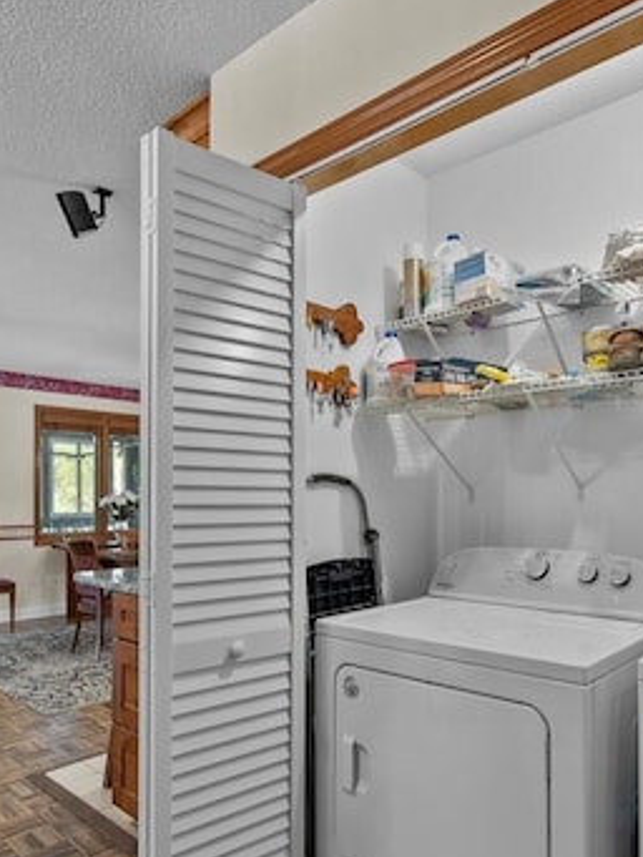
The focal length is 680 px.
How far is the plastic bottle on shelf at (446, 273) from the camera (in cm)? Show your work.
Edges: (455, 232), (431, 313)
Actual span ≈ 24.7 cm
Span in pixels = √((455 − 431)² + (313 − 232)²) = 84 px
Depth = focal length × actual span / span in pixels = 680 × 24.7 / 84 = 200.0 cm
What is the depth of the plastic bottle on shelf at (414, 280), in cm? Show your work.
Edges: (416, 242), (413, 318)
Actual span ≈ 23.1 cm
Span in pixels = √((416 − 413)² + (318 − 242)²) = 76 px
Depth = focal length × actual span / span in pixels = 680 × 23.1 / 76 = 206.7 cm
